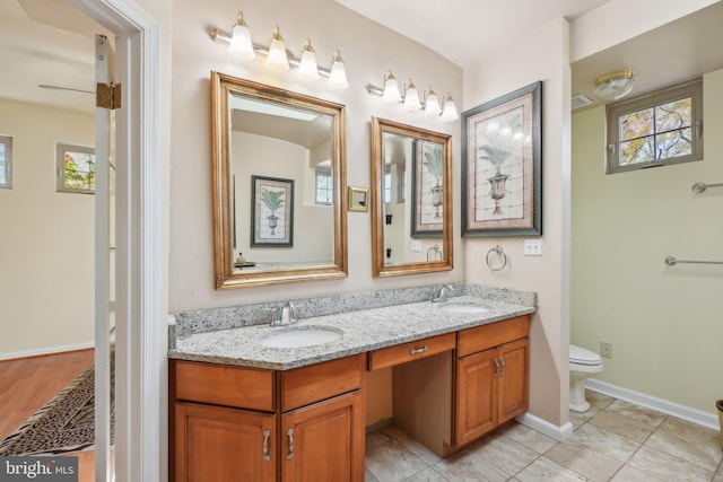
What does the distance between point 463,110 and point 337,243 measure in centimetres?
152

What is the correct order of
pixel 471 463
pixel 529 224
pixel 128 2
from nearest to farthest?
pixel 128 2 → pixel 471 463 → pixel 529 224

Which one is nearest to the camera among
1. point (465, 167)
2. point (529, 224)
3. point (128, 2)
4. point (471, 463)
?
point (128, 2)

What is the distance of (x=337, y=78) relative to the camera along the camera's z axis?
170cm

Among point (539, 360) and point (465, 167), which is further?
point (465, 167)

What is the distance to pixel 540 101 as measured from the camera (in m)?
1.96

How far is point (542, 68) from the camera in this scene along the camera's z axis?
6.48ft

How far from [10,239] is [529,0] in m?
4.72

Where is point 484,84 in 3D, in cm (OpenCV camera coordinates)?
(91, -116, 232)

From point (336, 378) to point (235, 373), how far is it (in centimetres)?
38

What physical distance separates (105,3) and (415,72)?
172cm

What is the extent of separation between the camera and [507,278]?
2182 mm

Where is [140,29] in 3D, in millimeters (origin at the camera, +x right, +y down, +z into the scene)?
(-783, -749, 1112)

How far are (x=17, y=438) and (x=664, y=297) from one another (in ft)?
13.9

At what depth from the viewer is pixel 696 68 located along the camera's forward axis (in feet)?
6.55

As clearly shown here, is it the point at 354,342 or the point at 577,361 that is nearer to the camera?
the point at 354,342

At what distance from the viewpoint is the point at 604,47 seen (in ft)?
5.89

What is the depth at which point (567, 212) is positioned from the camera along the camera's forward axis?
1.93 meters

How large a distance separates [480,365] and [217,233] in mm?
1558

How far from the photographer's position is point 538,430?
1.98 metres

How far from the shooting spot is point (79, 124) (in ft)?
10.9

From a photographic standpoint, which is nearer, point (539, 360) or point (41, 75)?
point (539, 360)

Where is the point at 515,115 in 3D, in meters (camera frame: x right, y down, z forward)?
(1.03, -0.84, 2.10)
